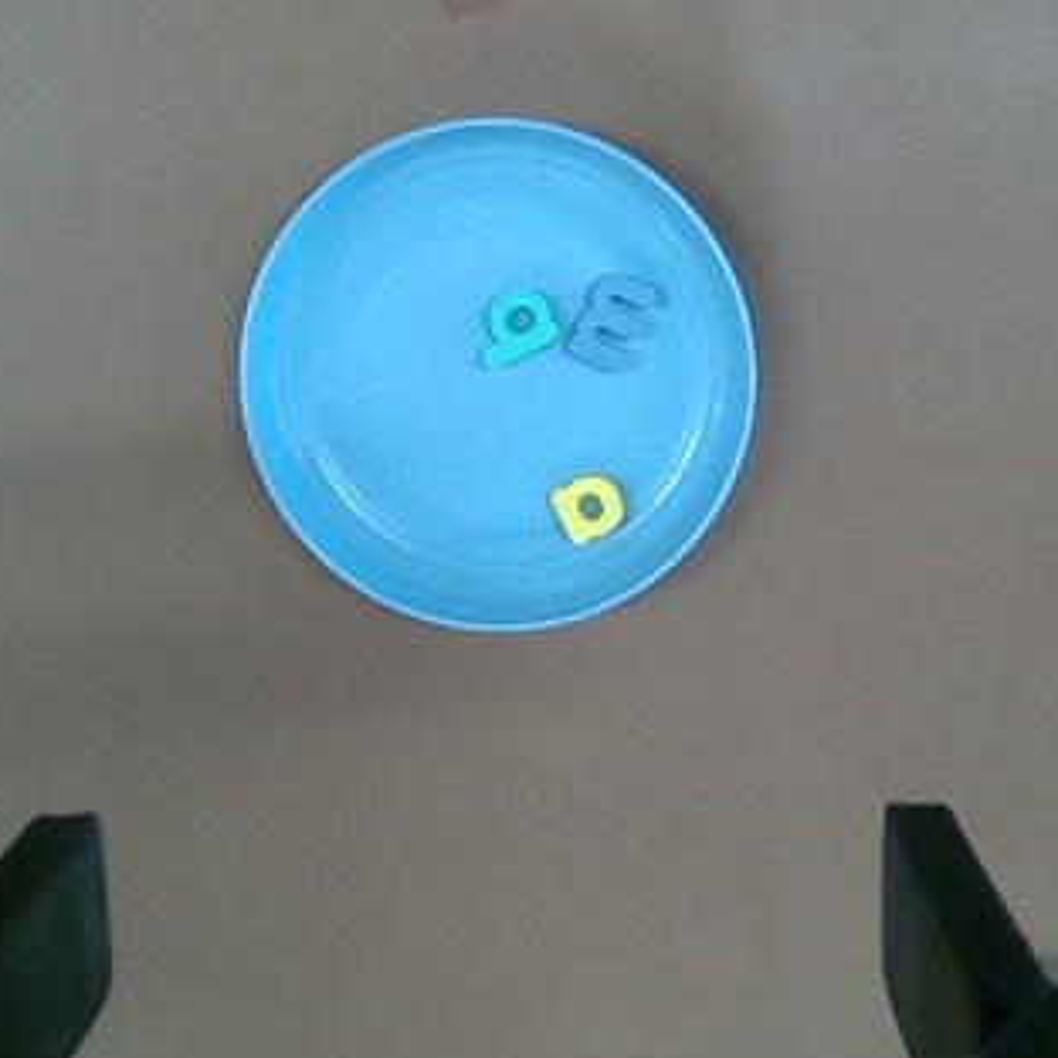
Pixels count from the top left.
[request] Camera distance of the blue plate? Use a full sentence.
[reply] In camera coordinates, the blue plate has a depth of 52.7 cm.
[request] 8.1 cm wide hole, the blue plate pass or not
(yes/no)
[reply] No
